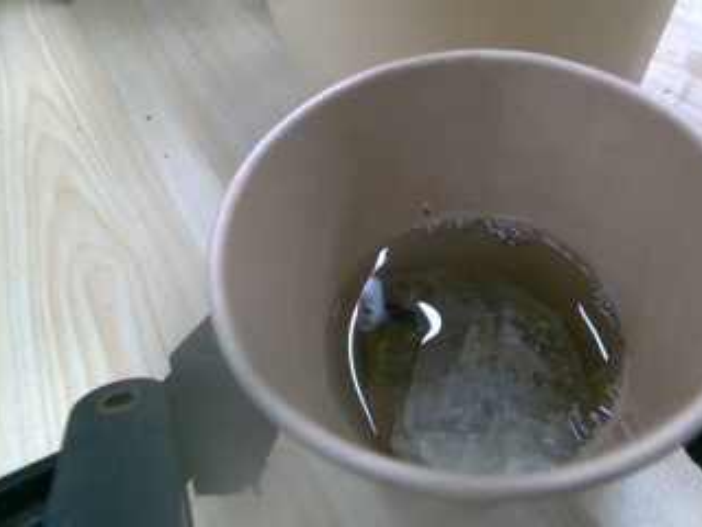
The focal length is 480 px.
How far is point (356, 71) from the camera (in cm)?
14.1
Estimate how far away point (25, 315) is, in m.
0.162
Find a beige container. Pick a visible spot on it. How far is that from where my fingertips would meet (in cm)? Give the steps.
Where the fingertips would meet: at (455, 299), depth ~ 11.2 cm
Beige container: at (343, 36), depth ~ 13.4 cm
Forward = object depth - fingertip depth = 13.4 - 11.2 = 2.2 cm
Right of the fingertips ~ -3.0 cm
Down from the fingertips ~ -7.3 cm
Straight-line distance = sqrt(forward**2 + right**2 + down**2) = sqrt(2.2**2 + (-3.0)**2 + (-7.3)**2) = 8.2 cm
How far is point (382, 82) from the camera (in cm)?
7.4
